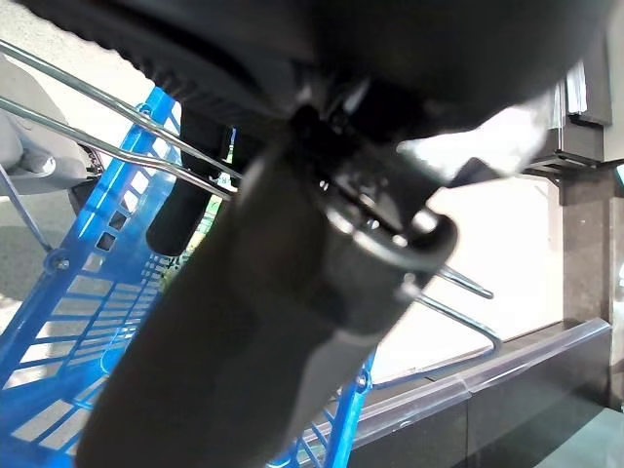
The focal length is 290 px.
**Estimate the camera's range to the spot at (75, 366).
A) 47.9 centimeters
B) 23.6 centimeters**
B

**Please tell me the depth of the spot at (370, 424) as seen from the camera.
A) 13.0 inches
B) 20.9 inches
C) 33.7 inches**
B

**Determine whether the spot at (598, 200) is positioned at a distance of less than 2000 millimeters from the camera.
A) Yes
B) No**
A

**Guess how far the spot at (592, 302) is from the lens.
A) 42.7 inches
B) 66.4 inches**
A

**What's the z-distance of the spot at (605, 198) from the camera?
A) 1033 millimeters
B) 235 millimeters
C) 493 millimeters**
A

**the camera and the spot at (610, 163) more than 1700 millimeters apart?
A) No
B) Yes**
A

